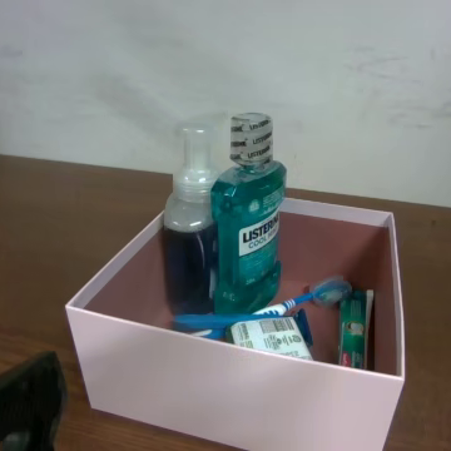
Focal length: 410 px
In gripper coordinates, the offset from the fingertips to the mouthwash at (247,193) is 0.011 metres to the left, 0.034 metres down and 0.214 metres forward.
